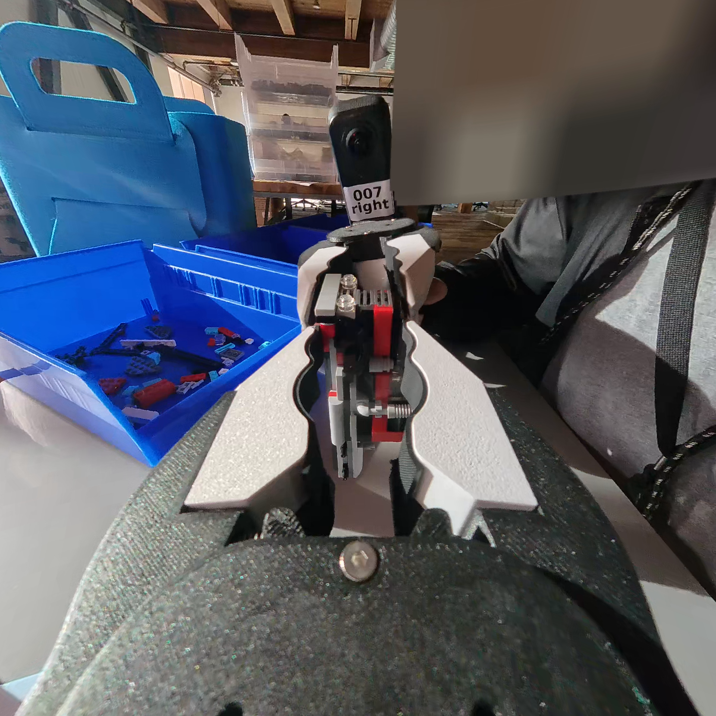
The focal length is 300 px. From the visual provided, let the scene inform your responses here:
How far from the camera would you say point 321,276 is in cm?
17.6

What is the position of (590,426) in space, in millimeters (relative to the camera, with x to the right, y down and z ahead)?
(211, 62, 273)

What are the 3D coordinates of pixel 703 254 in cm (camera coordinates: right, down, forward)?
(21.1, -6.3, 18.3)

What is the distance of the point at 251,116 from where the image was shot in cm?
137.1

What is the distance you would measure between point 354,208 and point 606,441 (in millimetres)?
296

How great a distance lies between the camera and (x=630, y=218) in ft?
0.78

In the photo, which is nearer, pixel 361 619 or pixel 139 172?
pixel 361 619

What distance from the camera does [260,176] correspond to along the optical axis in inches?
58.09

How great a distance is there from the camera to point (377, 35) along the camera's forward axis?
455.4 cm

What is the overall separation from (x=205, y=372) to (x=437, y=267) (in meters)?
0.31

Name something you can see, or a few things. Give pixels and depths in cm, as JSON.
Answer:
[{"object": "blue bin", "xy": [77, 267], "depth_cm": 36.4}, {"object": "blue felt bag", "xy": [97, 155], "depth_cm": 41.9}]

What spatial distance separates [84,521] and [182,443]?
0.20 meters

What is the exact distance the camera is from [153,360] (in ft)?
1.11

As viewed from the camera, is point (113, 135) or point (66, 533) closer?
point (66, 533)

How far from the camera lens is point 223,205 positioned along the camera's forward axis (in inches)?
19.16

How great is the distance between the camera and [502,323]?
0.40 meters

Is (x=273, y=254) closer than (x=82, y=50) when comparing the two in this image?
No

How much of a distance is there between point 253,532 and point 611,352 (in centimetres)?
29.4
